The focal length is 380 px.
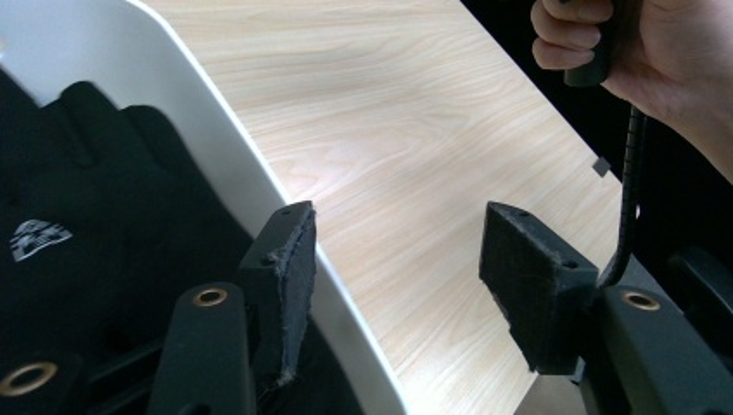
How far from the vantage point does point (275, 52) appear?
361 mm

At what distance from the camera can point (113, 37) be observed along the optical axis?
0.201m

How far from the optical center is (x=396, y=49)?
45.8cm

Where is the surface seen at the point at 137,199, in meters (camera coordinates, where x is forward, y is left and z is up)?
(0.148, 0.091, 0.003)

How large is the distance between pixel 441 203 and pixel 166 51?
0.254 metres

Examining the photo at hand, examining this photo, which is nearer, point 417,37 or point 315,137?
point 315,137

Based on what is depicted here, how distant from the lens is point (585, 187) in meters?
0.499

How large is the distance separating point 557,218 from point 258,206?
1.217 ft

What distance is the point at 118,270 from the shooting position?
12.9 cm

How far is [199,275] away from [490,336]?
0.811 ft

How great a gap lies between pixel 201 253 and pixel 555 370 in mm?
128

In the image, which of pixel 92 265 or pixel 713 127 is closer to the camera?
pixel 92 265

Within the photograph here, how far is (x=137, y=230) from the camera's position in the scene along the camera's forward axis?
0.141 metres

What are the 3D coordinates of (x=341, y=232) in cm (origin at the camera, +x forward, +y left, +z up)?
(29.5, 2.0, -2.0)

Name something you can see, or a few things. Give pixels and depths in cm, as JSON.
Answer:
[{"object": "black fabric", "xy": [78, 208], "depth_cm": 13.6}]

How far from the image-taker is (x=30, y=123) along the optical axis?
14.8cm

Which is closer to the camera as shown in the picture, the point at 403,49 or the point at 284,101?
the point at 284,101

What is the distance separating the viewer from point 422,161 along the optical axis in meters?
0.378
